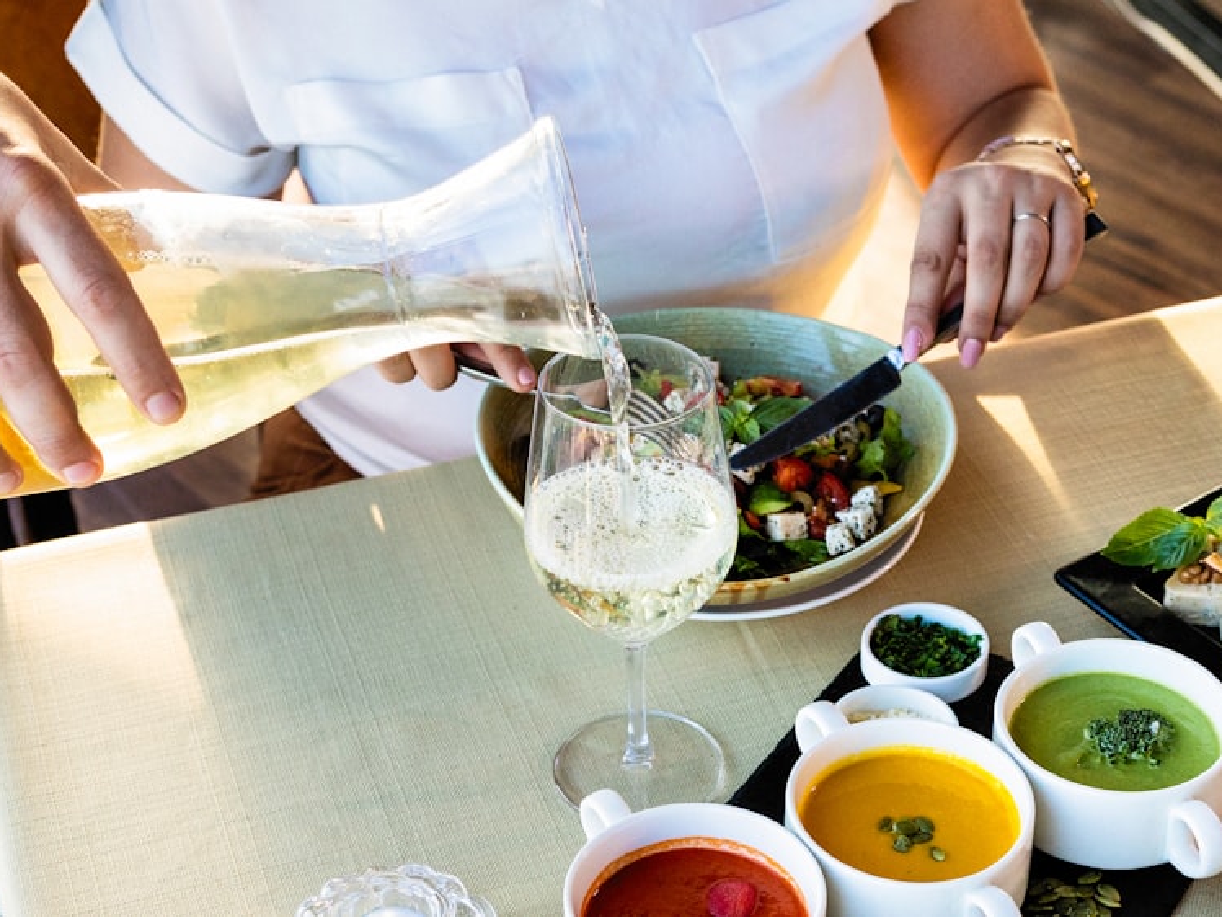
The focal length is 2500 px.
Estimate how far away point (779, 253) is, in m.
1.335
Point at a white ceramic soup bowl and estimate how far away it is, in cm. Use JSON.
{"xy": [1123, 811], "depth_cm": 90.2}
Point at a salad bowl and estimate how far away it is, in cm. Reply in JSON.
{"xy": [754, 359], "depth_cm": 122.3}
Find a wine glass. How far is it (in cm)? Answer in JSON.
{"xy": [633, 544], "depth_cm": 94.7}
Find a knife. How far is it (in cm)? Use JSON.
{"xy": [858, 390], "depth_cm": 112.7}
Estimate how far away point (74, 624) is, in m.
1.095
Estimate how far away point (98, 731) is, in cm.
103.6
